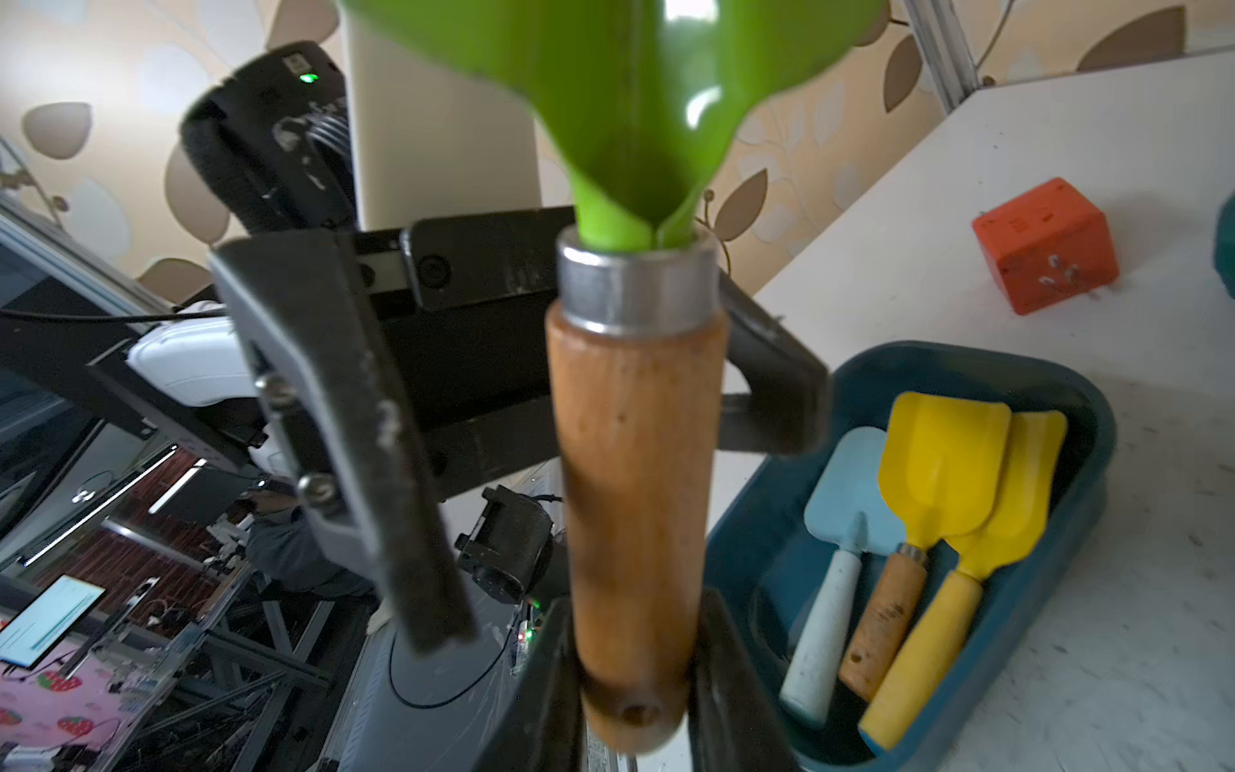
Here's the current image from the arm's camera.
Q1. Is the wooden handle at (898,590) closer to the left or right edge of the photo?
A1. Right

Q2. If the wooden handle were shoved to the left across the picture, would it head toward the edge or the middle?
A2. The middle

